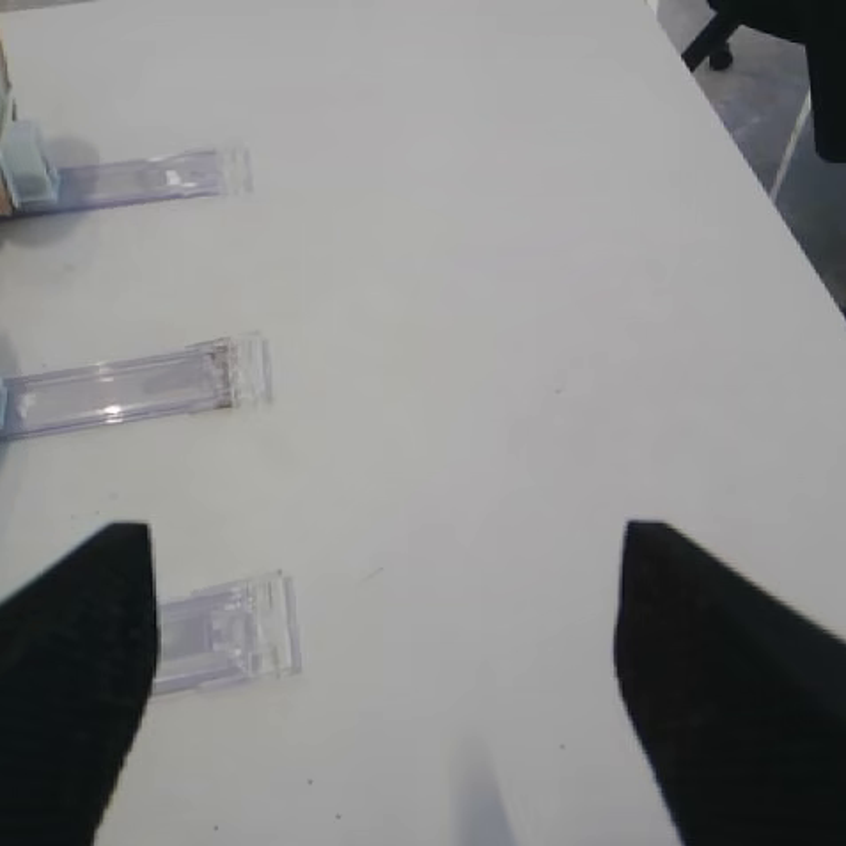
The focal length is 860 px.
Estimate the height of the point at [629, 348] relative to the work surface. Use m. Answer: about 0.000 m
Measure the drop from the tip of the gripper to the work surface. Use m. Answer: about 0.201 m
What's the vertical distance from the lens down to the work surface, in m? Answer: about 0.314 m
